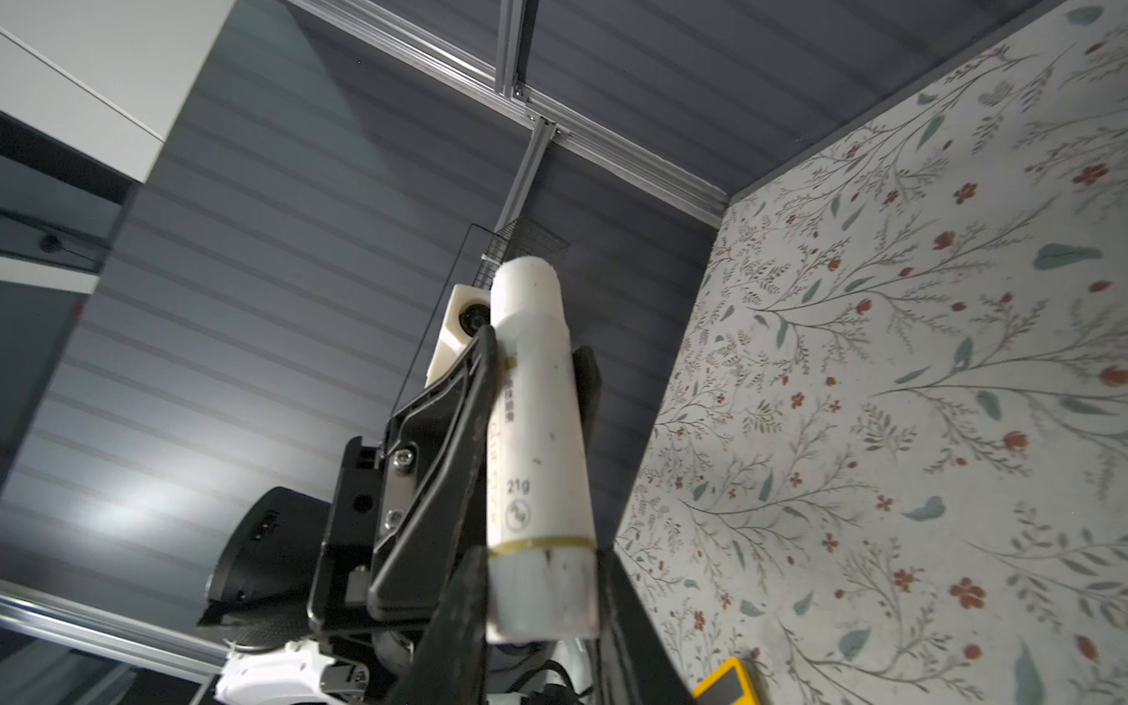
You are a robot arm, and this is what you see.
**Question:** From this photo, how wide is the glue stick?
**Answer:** Looks like 2.3cm.

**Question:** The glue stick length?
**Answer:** My estimate is 9.2cm.

